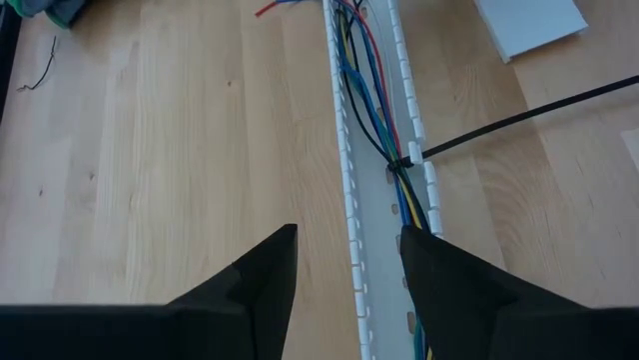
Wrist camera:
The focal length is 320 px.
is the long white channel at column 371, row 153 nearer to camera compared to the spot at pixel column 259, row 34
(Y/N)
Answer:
Y
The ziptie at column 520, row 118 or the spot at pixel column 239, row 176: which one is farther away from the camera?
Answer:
spot at pixel column 239, row 176
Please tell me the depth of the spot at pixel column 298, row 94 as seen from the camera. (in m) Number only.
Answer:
0.282
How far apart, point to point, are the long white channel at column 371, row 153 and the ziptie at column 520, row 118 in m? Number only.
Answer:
0.103
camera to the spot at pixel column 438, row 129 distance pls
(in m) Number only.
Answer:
0.238
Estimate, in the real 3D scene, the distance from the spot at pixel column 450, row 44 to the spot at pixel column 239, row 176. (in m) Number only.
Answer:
0.203
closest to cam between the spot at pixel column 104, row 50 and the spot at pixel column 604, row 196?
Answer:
spot at pixel column 604, row 196
